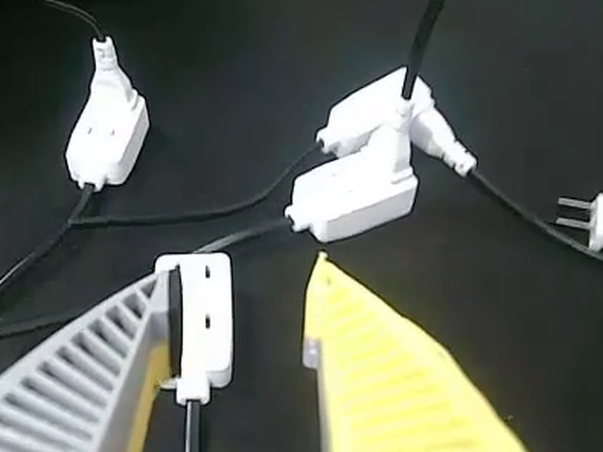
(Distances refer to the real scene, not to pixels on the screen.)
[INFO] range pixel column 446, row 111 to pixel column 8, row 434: 31.1cm
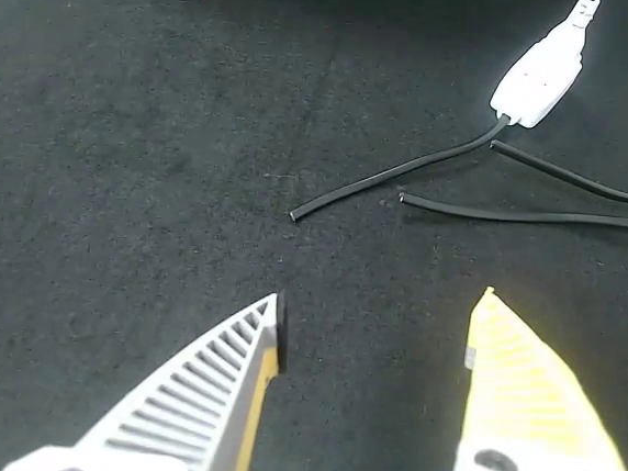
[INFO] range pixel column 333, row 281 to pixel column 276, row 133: 8.7cm
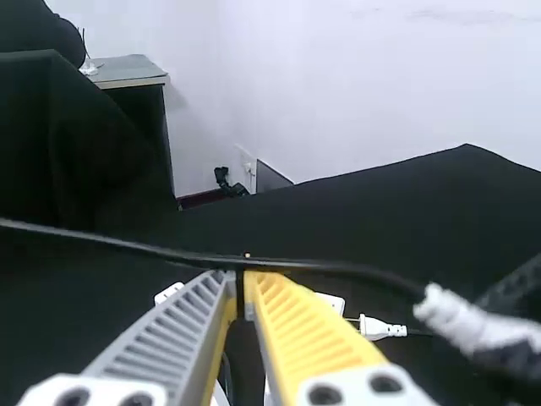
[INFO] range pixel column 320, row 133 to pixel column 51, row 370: 93.5cm
